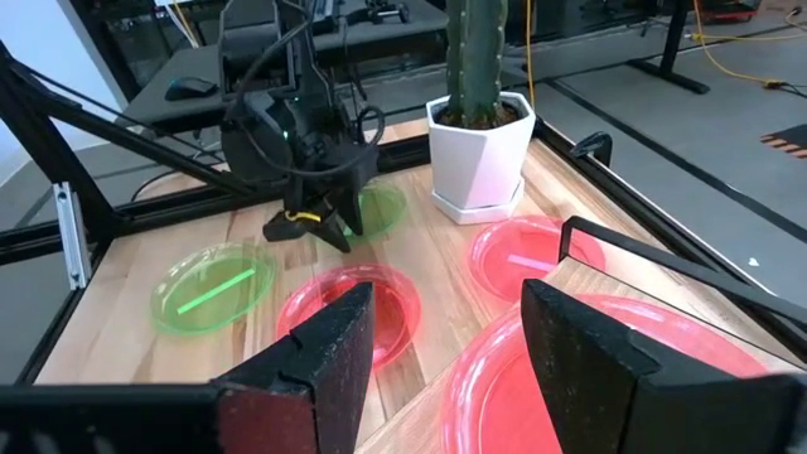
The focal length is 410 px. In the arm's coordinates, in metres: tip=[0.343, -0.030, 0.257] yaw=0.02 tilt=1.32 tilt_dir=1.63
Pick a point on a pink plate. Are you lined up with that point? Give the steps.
Pink plate: at (497, 421)
Spot straight below the gripper: below the picture
Error right in the picture ≈ 0.016 m
Error up in the picture ≈ 0.030 m
Picture right, in the arm's axes = (cos(yaw), sin(yaw)) = (cos(0.02), sin(0.02)) = (1.000, 0.020)
Picture up, in the arm's axes = (-sin(yaw), cos(yaw)) = (-0.020, 1.000)
Move = error right × picture right + error up × picture up = 0.016 × (1.000, 0.020) + 0.030 × (-0.020, 1.000) = (0.015, 0.030) m
New position = tip + move = (0.343, -0.030) + (0.015, 0.030) = (0.358, 0.000) m
Length of the move = √(0.015² + 0.030²) = 0.034 m
Lined up (within 0.02 m)? 0.034 ≥ 0.02, so no
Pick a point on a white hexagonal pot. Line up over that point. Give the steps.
White hexagonal pot: at (477, 157)
Spot straight below the gripper: below the picture
Error right in the picture ≈ 0.047 m
Error up in the picture ≈ 0.377 m
Picture right, in the arm's axes = (cos(yaw), sin(yaw)) = (cos(0.02), sin(0.02)) = (1.000, 0.020)
Picture up, in the arm's axes = (-sin(yaw), cos(yaw)) = (-0.020, 1.000)
Move = error right × picture right + error up × picture up = 0.047 × (1.000, 0.020) + 0.377 × (-0.020, 1.000) = (0.039, 0.378) m
New position = tip + move = (0.343, -0.030) + (0.039, 0.378) = (0.382, 0.348) m
Length of the move = √(0.039² + 0.378²) = 0.380 m
Lined up already (within 0.02 m)? 0.380 ≥ 0.02, so no
